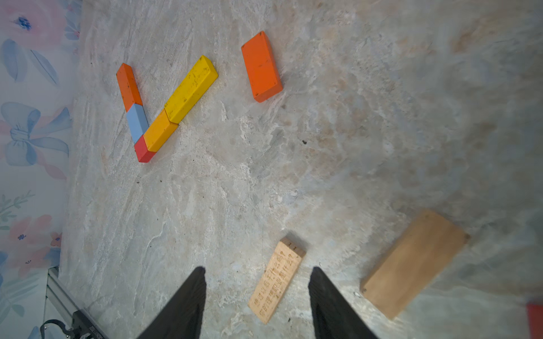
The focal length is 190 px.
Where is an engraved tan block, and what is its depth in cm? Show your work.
Location: (276, 281)
Opposite edges: (257, 316), (294, 243)
Size in pixels = sqrt((294 - 257)^2 + (316 - 243)^2) = 82 px
Real size ≈ 7.9 cm
Depth = focal length * real size / size in pixels = 190 * 7.9 / 82 = 18.3 cm
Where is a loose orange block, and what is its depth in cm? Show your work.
Location: (262, 67)
Opposite edges: (252, 38), (269, 97)
Size in pixels = sqrt((269 - 252)^2 + (97 - 38)^2) = 61 px
Real size ≈ 6.4 cm
Depth = focal length * real size / size in pixels = 190 * 6.4 / 61 = 19.9 cm
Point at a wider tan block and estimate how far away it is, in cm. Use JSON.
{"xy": [415, 262], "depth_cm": 13.2}
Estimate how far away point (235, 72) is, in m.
0.233
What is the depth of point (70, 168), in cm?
48.1
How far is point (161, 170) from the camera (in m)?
0.296
